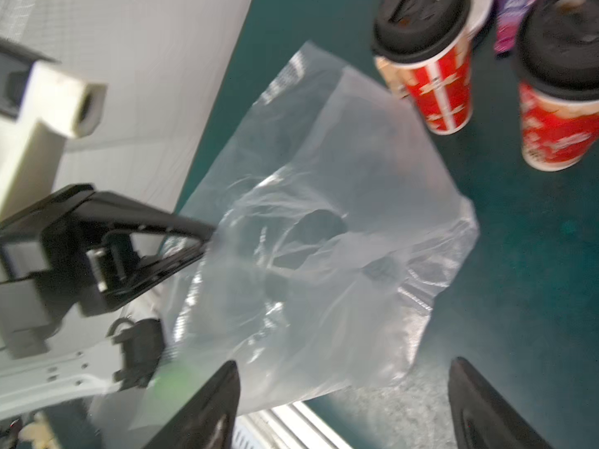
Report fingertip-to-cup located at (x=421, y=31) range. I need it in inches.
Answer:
9.8 in
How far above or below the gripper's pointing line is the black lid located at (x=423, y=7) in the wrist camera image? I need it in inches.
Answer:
5.3 in up
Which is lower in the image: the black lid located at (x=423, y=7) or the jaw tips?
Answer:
the jaw tips
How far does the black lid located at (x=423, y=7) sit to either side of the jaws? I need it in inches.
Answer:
2.8 in right
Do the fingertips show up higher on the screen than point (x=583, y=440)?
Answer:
yes
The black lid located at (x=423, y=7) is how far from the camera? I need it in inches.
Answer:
9.3 in
